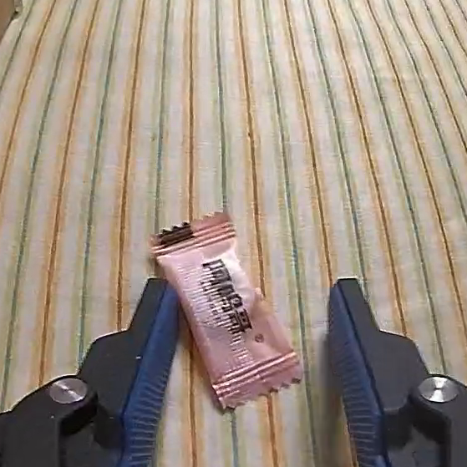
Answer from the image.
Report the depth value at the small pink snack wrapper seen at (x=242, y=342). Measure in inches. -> around 4.8 inches
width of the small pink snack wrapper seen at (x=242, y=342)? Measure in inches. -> around 0.8 inches
